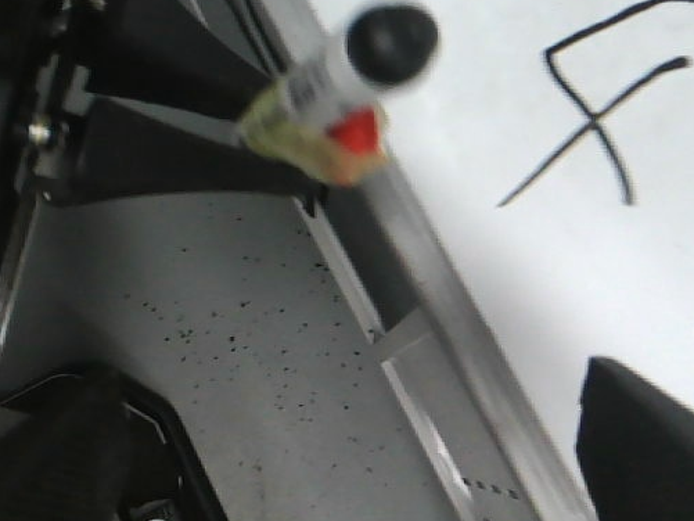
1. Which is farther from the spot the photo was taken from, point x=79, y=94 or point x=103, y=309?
point x=103, y=309
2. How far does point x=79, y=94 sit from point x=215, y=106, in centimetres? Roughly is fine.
4
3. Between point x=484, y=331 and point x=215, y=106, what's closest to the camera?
point x=215, y=106
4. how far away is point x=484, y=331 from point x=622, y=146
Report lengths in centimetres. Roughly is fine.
8
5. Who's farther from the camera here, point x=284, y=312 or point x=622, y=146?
point x=284, y=312
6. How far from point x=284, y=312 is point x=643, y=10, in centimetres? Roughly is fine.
97
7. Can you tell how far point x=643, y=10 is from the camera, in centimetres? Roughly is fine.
21
